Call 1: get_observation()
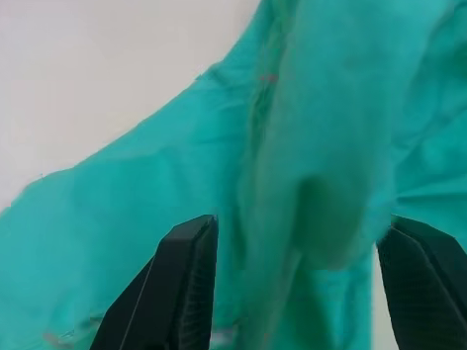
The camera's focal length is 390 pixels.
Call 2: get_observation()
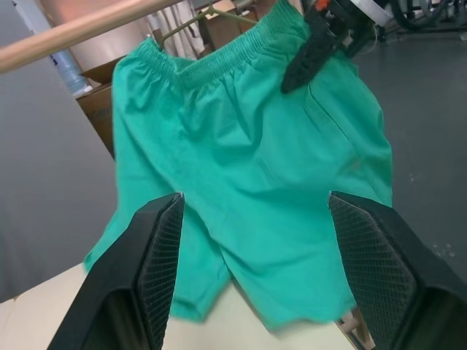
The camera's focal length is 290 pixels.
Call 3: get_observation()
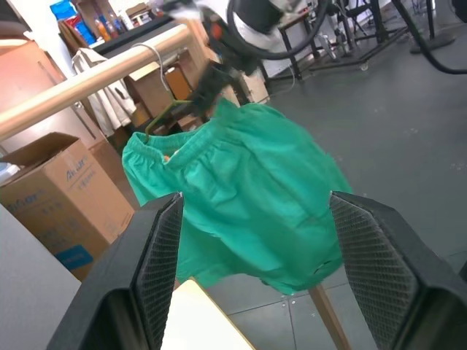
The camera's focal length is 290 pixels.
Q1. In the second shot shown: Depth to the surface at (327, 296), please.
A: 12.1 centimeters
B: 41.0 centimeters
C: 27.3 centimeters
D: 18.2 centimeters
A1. C

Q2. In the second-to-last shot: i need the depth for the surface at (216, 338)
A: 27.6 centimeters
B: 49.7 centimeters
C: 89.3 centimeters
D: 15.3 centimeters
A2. A

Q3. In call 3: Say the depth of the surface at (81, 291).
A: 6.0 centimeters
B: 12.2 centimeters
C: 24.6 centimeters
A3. A

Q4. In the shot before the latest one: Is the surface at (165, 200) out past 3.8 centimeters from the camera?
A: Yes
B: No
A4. A

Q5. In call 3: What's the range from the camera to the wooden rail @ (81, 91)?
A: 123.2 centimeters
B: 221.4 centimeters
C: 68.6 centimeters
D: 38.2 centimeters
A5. D

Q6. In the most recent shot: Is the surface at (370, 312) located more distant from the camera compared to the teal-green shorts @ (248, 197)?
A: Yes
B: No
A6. B

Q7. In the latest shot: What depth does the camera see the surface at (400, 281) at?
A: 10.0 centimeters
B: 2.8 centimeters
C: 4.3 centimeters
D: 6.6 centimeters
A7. D

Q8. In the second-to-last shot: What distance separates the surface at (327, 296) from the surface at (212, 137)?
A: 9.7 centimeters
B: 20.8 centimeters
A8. B

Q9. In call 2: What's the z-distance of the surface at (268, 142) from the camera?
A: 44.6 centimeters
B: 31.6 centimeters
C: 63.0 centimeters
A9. B

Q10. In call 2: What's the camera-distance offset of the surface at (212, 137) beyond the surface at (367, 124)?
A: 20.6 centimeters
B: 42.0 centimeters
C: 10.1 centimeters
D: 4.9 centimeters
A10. D

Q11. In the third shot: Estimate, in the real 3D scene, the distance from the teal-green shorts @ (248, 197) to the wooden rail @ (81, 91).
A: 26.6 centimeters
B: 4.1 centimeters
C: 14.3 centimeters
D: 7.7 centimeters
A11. A

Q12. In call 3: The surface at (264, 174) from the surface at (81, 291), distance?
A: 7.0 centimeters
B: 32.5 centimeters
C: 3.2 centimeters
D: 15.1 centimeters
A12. B

